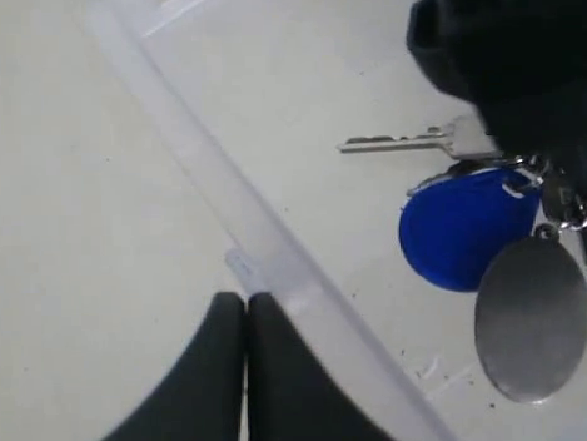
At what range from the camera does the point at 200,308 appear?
0.32 metres

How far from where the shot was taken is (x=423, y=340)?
0.31 m

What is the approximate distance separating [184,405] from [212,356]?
0.043 feet

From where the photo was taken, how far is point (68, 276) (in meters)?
0.33

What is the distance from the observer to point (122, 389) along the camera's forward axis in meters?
0.29

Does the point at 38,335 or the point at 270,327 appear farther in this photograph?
the point at 38,335

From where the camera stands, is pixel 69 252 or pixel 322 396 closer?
pixel 322 396

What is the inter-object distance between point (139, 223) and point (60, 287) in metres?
0.05

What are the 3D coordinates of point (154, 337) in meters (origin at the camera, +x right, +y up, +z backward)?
(-0.068, -0.057, -0.306)

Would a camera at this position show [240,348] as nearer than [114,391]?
Yes

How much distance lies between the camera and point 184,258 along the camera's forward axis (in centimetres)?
33.2

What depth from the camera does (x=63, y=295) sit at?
0.32 meters

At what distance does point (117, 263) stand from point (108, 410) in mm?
77

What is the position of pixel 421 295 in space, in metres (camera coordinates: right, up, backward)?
(0.063, -0.037, -0.316)

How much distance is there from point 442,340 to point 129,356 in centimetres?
15.1

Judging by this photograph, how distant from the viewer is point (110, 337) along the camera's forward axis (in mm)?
306

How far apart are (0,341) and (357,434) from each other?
0.28 meters

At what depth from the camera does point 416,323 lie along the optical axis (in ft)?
1.02

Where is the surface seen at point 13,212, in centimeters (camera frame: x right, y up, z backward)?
(-16.0, 0.5, -34.7)

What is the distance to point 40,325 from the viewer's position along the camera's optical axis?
0.31 m
